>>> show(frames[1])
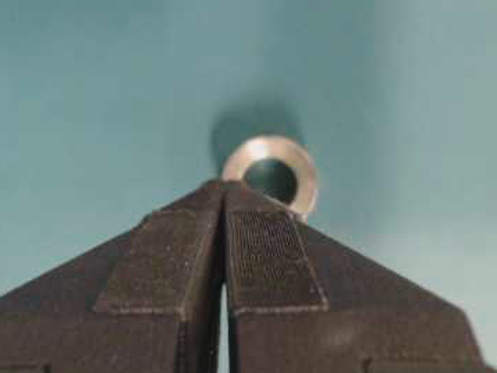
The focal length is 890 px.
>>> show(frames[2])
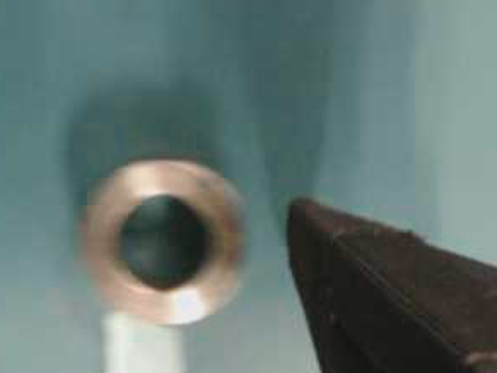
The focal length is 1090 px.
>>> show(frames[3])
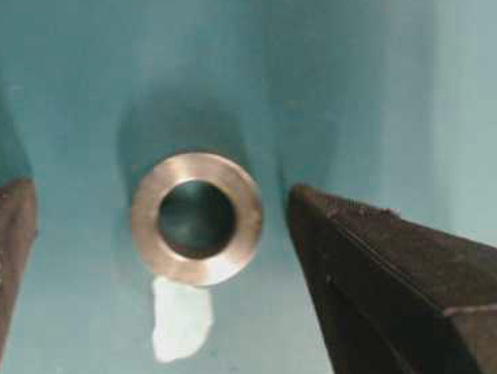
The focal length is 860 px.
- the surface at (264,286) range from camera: 17.3 cm
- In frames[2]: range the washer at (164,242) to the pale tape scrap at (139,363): 2.1 cm
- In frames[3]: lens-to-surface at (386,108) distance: 16.9 cm
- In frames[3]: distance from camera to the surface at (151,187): 16.0 cm
